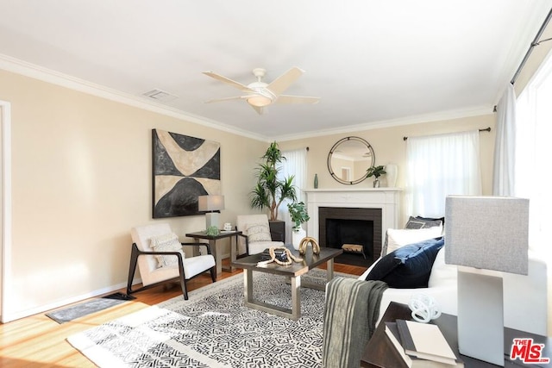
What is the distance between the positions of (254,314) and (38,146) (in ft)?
9.47

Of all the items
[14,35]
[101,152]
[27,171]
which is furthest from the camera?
[101,152]

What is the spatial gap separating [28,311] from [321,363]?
118 inches

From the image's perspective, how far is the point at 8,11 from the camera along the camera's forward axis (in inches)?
81.0

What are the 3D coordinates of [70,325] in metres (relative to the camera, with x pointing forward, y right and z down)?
(2.67, -1.95, 1.34)

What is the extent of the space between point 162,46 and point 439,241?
3021 mm

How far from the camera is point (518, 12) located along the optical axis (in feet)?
6.72

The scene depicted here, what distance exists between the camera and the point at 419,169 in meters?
4.74

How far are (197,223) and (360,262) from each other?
2946mm

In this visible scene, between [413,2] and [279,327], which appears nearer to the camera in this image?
[413,2]

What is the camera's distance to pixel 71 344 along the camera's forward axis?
232 cm

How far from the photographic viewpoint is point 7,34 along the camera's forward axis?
2352 mm

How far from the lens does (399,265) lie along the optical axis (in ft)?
5.65

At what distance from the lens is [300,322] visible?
268cm

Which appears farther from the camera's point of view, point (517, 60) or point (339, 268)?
point (339, 268)

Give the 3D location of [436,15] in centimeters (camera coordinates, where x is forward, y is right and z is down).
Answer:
(210, 120, -126)

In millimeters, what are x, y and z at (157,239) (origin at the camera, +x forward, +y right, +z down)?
(3504, -1475, 686)

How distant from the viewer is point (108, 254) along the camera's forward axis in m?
3.60

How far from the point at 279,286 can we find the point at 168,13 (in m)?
3.18

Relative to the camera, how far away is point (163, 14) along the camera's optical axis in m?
2.09

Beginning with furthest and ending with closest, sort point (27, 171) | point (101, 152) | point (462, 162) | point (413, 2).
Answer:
point (462, 162)
point (101, 152)
point (27, 171)
point (413, 2)

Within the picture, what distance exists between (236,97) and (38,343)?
2.81 m

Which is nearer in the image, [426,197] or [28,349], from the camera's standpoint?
[28,349]
